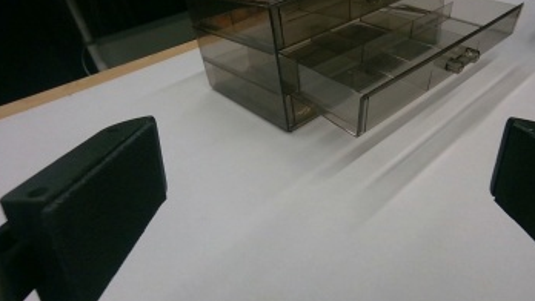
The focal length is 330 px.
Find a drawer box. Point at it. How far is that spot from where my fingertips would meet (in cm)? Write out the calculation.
Where the fingertips would meet: at (334, 158), depth ≈ 11.2 cm
Drawer box: at (334, 36), depth ≈ 27.2 cm
Forward = object depth − fingertip depth = 27.2 − 11.2 = 16.0 cm
Right of the fingertips ≈ 1.5 cm
Down from the fingertips ≈ -9.1 cm
Straight-line distance = √(forward² + right² + down²) = √(16.0² + 1.5² + (-9.1)²) = 18.5 cm
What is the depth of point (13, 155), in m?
0.296
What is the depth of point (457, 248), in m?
0.177
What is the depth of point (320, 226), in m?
0.198
